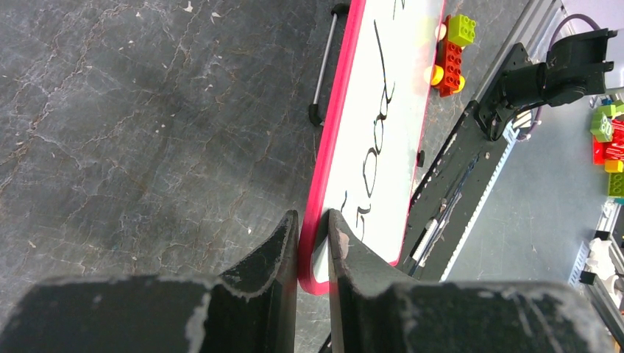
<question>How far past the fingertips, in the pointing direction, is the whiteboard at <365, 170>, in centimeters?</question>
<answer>Roughly 3.9 cm.</answer>
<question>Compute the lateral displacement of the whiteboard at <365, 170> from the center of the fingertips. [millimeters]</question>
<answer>30 mm to the right.</answer>
